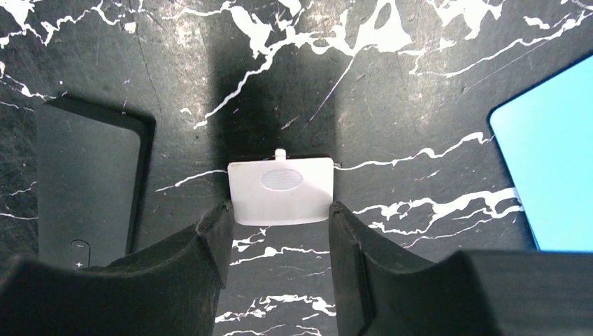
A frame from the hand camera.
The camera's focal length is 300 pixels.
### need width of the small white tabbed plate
Probably around 4.9 centimeters.

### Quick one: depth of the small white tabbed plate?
Depth: 14.4 centimeters.

